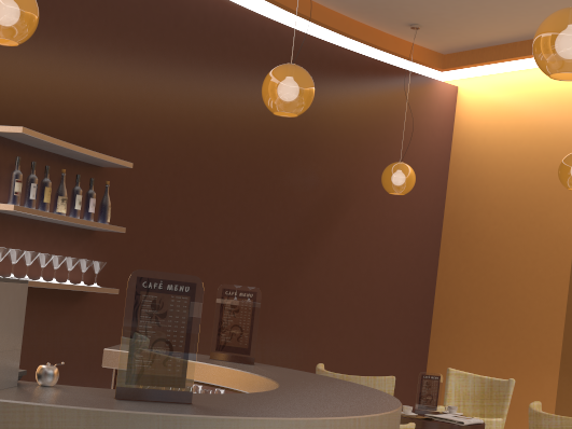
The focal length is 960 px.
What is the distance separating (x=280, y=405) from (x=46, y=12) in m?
3.63

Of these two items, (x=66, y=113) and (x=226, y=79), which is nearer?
(x=66, y=113)

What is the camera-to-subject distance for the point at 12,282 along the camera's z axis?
2.85 metres

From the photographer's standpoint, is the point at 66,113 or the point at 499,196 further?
the point at 499,196

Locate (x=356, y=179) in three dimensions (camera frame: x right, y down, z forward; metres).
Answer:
(0.65, -0.32, 9.06)

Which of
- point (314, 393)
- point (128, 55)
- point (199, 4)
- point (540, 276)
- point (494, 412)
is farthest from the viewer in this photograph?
point (540, 276)

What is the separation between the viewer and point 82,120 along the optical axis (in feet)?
21.0

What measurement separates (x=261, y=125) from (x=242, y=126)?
0.23 meters

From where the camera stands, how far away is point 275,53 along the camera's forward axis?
8.28 meters

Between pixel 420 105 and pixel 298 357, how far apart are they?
112 inches

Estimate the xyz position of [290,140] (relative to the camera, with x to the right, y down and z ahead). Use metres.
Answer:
(0.03, -0.64, 8.44)

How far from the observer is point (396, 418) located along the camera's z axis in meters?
3.65

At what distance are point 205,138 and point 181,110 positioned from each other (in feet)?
1.15

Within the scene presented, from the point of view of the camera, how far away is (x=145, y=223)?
7.09 m

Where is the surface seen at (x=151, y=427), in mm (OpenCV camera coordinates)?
(-390, 617, 2718)

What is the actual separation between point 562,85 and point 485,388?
2.85 m

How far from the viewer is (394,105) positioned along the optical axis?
370 inches

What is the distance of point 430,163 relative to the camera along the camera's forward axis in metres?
9.74

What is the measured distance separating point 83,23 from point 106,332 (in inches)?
84.4

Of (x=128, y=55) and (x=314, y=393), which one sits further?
(x=128, y=55)

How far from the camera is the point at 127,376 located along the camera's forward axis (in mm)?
2950

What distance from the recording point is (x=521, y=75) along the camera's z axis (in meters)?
9.41

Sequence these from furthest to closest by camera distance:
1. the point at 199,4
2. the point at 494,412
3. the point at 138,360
the point at 494,412, the point at 199,4, the point at 138,360
